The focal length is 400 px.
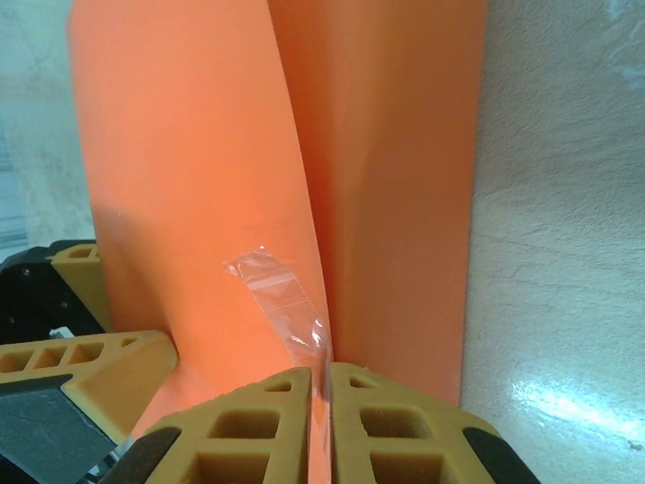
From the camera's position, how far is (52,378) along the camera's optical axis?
5.19 inches

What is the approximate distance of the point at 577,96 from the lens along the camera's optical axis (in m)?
0.109

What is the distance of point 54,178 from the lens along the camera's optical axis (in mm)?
437

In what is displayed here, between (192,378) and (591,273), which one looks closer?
(591,273)

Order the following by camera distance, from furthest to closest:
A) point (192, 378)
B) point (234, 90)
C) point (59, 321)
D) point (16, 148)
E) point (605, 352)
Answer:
point (16, 148) > point (59, 321) > point (192, 378) > point (605, 352) > point (234, 90)

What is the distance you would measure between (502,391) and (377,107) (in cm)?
11.4

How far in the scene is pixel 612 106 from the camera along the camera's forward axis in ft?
0.344

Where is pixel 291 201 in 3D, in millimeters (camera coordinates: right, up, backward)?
(-7, 9, -94)

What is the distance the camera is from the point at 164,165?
0.418ft

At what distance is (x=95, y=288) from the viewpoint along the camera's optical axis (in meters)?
0.207

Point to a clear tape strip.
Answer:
[274,290]

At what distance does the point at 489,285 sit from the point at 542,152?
0.047 meters

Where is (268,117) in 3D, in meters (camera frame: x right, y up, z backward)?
(-0.012, 0.028, -0.092)

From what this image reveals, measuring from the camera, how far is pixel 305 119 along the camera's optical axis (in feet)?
0.280

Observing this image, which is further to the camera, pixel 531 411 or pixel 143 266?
pixel 143 266

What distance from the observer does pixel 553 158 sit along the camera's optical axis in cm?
11.6

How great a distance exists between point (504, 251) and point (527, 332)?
0.092 feet

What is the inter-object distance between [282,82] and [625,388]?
129 millimetres
